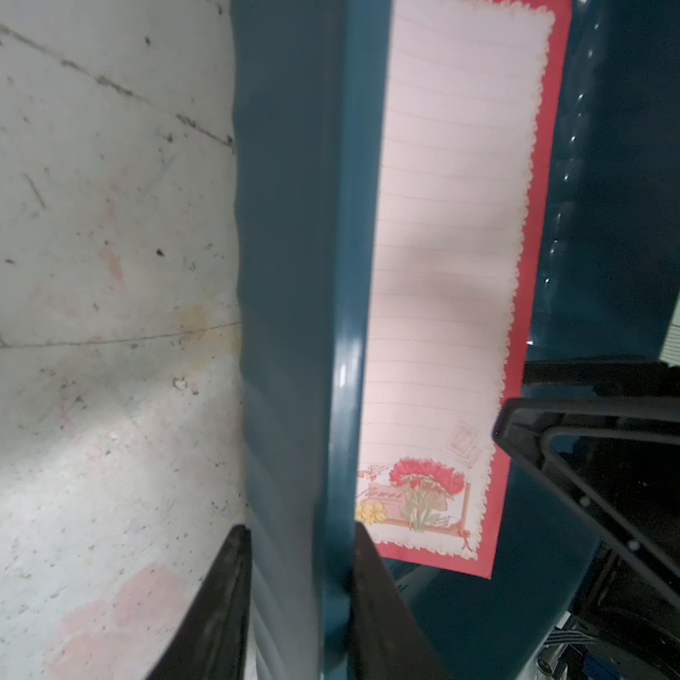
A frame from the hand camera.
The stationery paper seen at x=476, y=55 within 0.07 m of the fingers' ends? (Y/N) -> N.
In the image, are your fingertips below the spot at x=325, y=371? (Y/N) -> Y.
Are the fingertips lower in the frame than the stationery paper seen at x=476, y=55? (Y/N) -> Y.
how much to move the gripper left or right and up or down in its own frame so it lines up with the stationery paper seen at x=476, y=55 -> Right: 0.064 m and up: 0.109 m.
